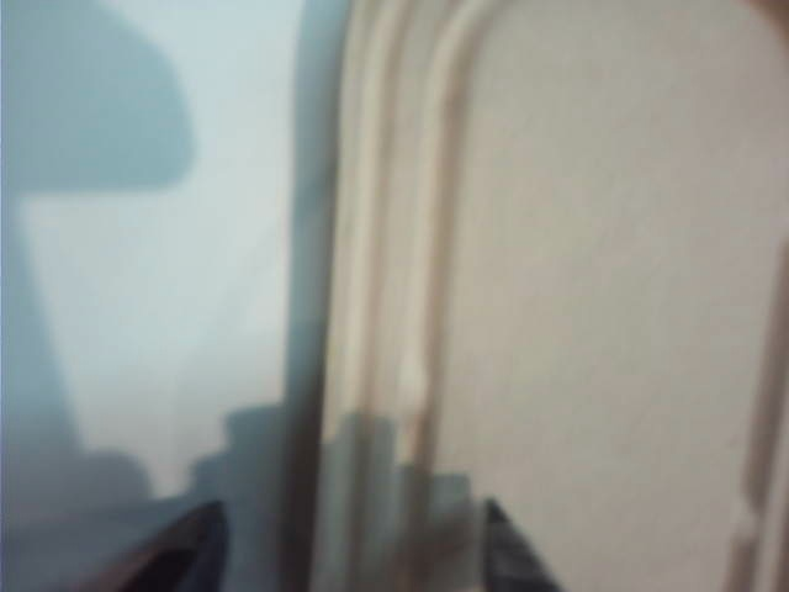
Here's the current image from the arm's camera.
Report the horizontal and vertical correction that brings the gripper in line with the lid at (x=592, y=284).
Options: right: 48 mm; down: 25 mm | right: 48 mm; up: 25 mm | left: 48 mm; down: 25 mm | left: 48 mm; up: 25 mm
right: 48 mm; up: 25 mm
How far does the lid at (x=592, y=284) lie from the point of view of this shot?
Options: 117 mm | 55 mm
117 mm
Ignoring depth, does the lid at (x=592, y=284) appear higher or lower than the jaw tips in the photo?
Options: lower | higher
higher
